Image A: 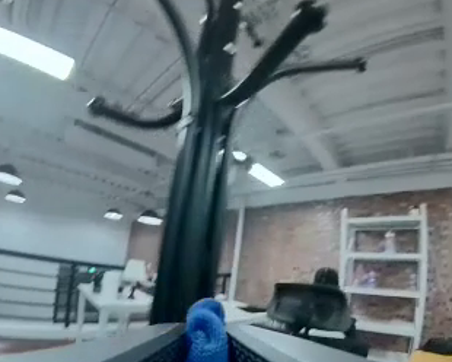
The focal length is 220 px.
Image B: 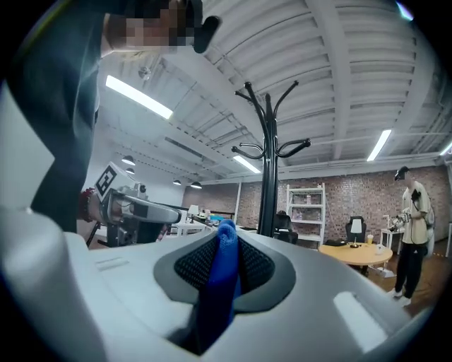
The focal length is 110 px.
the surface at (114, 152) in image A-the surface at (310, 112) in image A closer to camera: surface at (310, 112) in image A
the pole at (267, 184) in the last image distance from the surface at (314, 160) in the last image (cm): 382
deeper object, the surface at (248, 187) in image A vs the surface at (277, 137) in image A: surface at (248, 187) in image A
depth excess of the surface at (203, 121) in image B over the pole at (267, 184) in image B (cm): 197
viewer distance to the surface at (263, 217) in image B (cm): 32
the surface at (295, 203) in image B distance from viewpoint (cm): 301
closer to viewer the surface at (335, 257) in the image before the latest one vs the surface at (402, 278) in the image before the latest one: surface at (402, 278) in the image before the latest one
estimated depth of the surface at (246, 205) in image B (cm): 432
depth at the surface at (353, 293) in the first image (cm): 263
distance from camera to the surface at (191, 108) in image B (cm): 195
